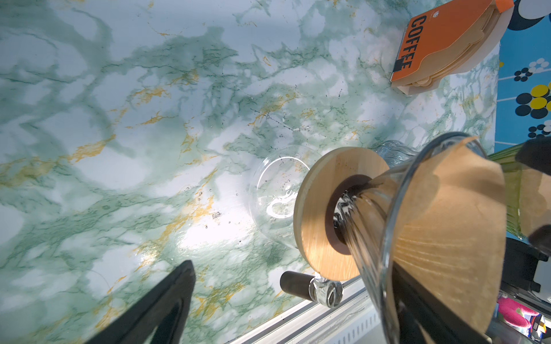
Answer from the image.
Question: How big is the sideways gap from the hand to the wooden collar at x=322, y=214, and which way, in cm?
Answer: Should be 2.7 cm right.

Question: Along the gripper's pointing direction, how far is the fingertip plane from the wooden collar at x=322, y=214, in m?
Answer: Looks like 0.046 m.

